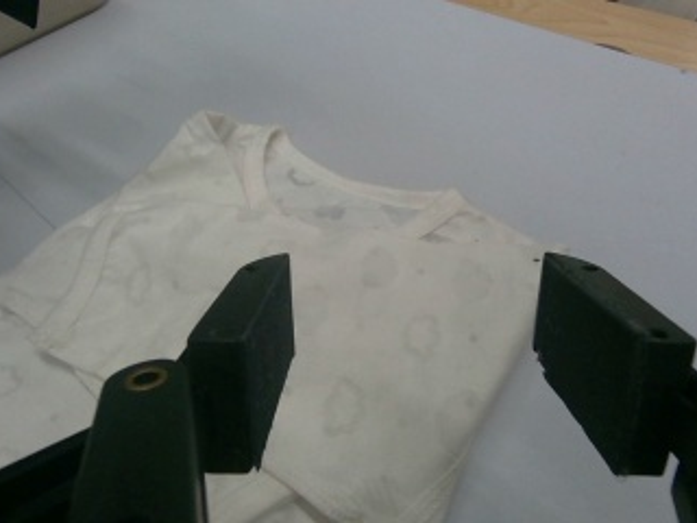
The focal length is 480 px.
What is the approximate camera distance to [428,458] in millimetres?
161

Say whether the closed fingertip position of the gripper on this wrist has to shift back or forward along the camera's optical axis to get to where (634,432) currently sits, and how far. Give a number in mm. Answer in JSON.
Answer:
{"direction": "back", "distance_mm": 43}

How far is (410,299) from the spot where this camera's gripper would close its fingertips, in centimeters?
8.9

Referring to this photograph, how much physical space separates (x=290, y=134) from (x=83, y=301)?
139mm

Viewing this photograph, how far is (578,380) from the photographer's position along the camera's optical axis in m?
0.084

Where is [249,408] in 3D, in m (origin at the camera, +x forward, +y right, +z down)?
(0.072, -0.015, 0.022)

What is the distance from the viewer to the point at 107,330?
21.0cm

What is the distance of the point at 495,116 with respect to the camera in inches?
10.41

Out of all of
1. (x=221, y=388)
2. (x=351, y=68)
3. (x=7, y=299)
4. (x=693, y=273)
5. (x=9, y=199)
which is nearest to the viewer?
(x=221, y=388)

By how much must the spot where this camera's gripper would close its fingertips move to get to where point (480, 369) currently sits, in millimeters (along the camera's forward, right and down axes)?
(66, 36, 35)

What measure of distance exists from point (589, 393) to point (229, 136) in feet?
0.789

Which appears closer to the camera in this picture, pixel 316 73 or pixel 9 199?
pixel 9 199

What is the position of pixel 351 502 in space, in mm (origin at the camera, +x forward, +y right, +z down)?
(156, 1, 80)

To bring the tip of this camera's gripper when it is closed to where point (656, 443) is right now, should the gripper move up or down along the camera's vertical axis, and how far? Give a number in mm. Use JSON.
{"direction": "down", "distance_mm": 21}

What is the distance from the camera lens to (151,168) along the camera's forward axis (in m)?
0.246

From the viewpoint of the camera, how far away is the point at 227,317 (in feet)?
0.251

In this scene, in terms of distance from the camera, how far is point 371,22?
0.342m

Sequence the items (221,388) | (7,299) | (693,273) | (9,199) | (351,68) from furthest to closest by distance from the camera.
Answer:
1. (351,68)
2. (9,199)
3. (7,299)
4. (693,273)
5. (221,388)

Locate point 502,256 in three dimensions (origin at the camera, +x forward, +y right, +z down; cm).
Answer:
(20.6, 6.8, -0.2)

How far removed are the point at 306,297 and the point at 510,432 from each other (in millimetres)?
97

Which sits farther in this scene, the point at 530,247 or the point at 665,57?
the point at 665,57

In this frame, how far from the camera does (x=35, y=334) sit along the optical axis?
21.3 cm

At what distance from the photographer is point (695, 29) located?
32.7 centimetres

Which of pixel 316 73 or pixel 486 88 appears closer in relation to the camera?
pixel 486 88

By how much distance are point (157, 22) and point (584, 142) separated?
0.331 metres

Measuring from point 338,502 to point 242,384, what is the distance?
10.6 centimetres

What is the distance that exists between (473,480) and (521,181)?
0.473 feet
